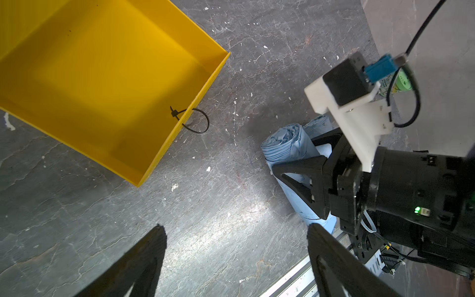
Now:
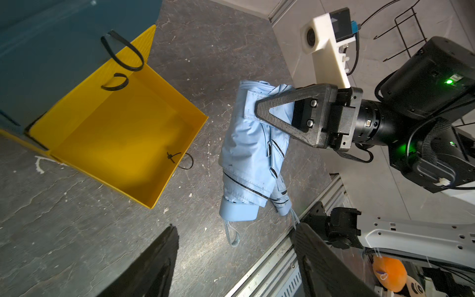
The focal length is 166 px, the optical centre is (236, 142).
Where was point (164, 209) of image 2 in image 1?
[172, 185]
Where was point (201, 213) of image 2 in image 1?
[222, 194]
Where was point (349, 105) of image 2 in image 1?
moved
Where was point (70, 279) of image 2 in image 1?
[53, 263]
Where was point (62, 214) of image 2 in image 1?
[40, 183]
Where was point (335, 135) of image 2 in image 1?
moved
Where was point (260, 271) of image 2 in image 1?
[304, 275]
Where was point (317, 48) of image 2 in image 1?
moved
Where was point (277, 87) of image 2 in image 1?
moved
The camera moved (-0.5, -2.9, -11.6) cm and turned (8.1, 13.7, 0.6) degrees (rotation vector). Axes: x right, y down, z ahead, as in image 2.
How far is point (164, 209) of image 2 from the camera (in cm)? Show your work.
Same point in image 1: (172, 185)
Lens distortion: small
With the camera's turn undone = (172, 185) rotated by (-8.1, -13.7, -0.6) degrees = (116, 221)
Disparity in x = 116 - 164 = -48 px
Pixels from centre = 116 - 236 = -120 px
Depth = (focal length * move right - pixels from centre * move ahead) / disparity = (166 * (-0.5) - (-120) * (-11.6)) / (-48) = (-83 - 1392) / (-48) = -1475 / (-48) = 30.7 cm
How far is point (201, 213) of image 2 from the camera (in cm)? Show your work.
Same point in image 1: (222, 194)
Lens distortion: small
With the camera's turn undone = (222, 194) rotated by (-8.1, -13.7, -0.6) degrees = (179, 225)
Disparity in x = 179 - 201 = -22 px
Pixels from centre = 179 - 236 = -57 px
Depth = (focal length * move right - pixels from centre * move ahead) / disparity = (166 * (-0.5) - (-57) * (-11.6)) / (-22) = (-83 - 661.2) / (-22) = -744.2 / (-22) = 33.8 cm
